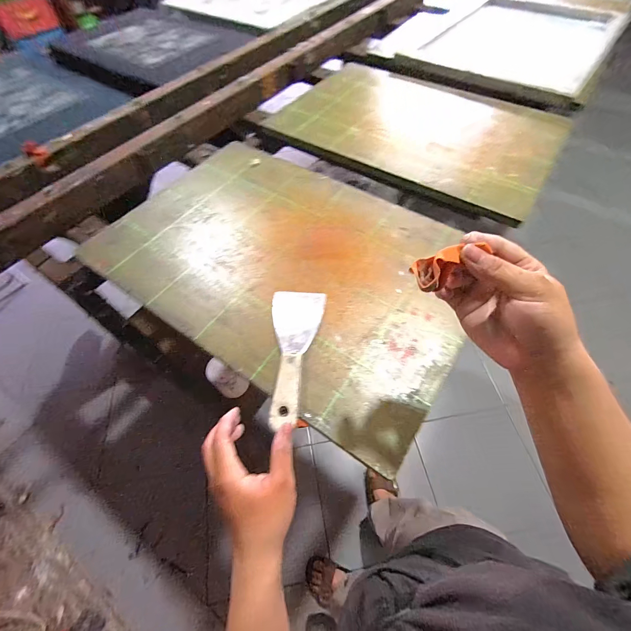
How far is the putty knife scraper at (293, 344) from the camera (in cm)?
40.5
